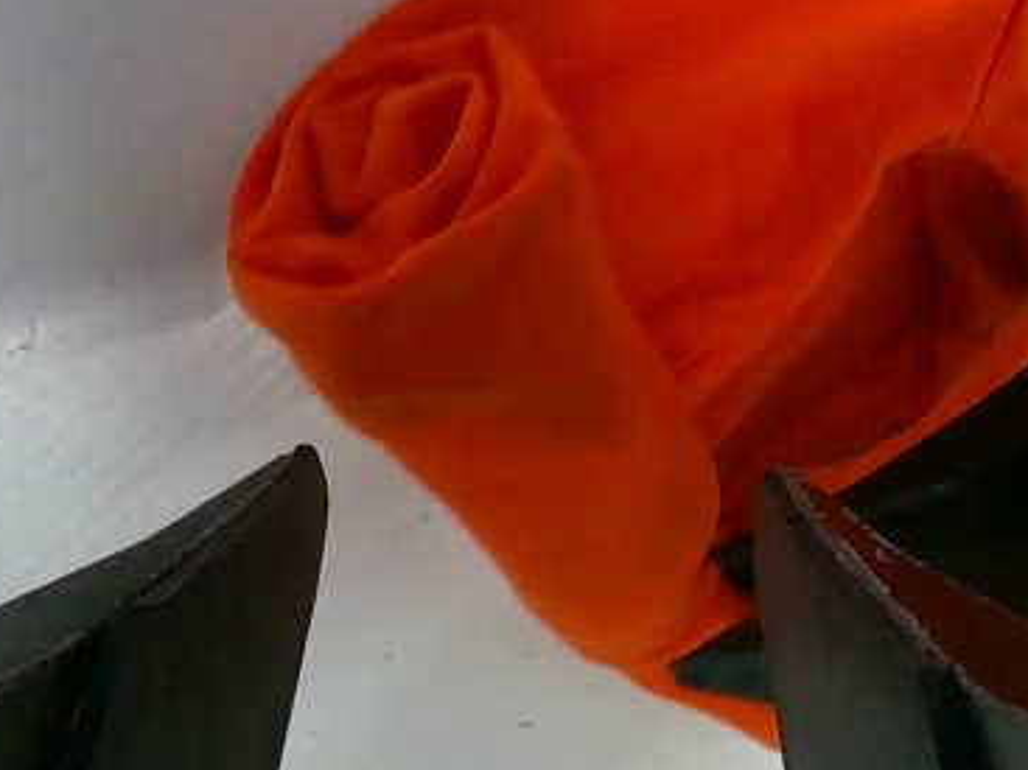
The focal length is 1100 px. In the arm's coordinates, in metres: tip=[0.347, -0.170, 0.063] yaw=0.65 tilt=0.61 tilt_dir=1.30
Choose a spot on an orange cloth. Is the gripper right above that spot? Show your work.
Orange cloth: pixel (743, 155)
Going straight down, the gripper lands at: (494, 434)
Gap right in the picture: about 0.064 m
Gap up in the picture: about 0.022 m
Picture right, in the arm's axes = (cos(yaw), sin(yaw)) = (cos(0.65), sin(0.65)) = (0.796, 0.605)
Picture up, in the arm's axes = (-sin(yaw), cos(yaw)) = (-0.605, 0.796)
Move = gap right * picture right + gap up * picture up = 0.064 * (0.796, 0.605) + 0.022 * (-0.605, 0.796) = (0.038, 0.056) m
Target = tip + move = (0.347, -0.170) + (0.038, 0.056) = (0.385, -0.114) m
Distance to move = sqrt(0.038^2 + 0.056^2) = 0.068 m
Lined up (within 0.02 m)? 0.068 >= 0.02, so no
